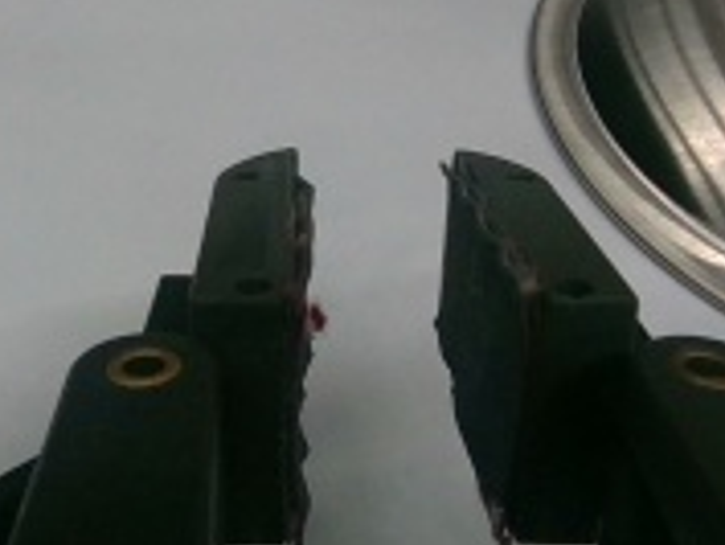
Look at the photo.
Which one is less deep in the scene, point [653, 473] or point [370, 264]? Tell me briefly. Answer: Point [653, 473] is in front.
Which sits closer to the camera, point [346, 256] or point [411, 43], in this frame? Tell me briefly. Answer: Point [346, 256] is in front.
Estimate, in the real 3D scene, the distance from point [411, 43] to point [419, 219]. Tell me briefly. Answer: Somewhere around 5.0 centimetres.
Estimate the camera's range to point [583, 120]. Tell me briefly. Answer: It's about 17.0 centimetres away.
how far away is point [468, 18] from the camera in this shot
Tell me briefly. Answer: The depth is 19.5 centimetres.
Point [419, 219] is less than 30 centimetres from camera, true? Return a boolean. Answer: True
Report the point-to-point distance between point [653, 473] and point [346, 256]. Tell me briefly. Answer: It comes to 8.9 centimetres.
